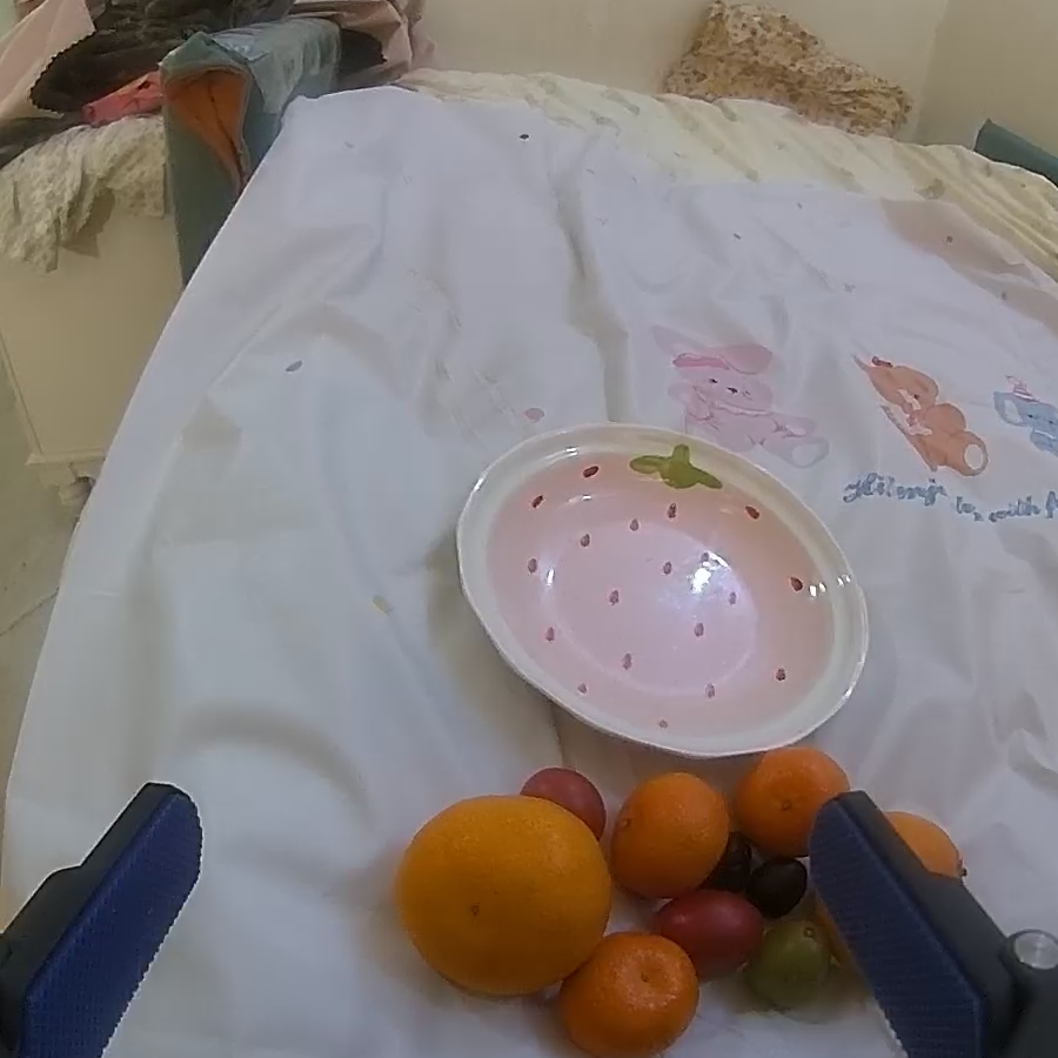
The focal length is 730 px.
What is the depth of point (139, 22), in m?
0.557
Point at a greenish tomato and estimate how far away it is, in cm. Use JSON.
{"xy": [790, 963], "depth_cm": 20.6}
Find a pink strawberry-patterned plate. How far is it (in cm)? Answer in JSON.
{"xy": [823, 710], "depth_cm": 28.1}
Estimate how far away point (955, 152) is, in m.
1.066
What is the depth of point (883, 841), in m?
0.088
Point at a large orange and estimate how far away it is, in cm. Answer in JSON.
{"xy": [502, 895], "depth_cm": 18.8}
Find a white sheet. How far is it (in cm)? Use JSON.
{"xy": [382, 328], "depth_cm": 43.6}
